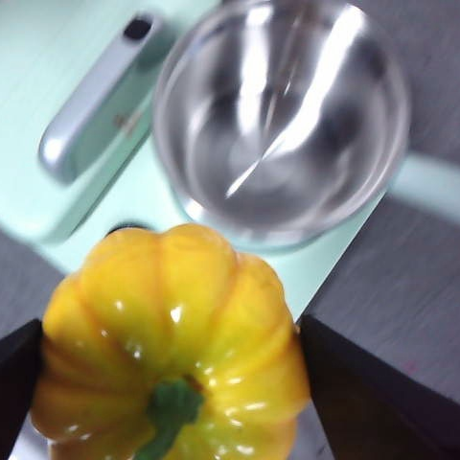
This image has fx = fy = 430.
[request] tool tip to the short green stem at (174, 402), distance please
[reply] 2.8 centimetres.
